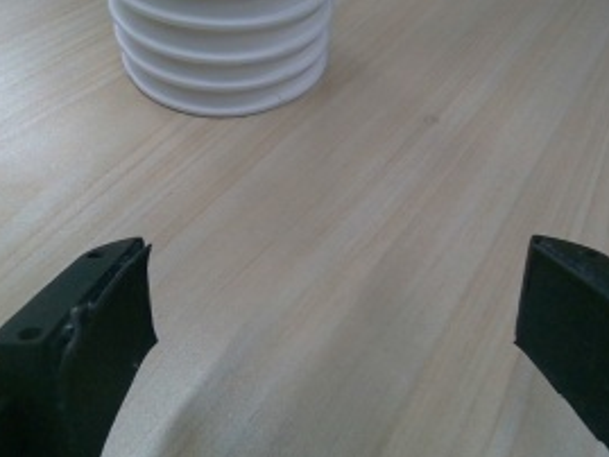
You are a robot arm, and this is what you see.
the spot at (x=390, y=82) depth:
8.4 inches.
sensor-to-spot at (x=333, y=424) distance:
4.9 inches.
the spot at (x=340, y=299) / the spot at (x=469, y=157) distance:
3.2 inches.
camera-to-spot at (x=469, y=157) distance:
7.4 inches.
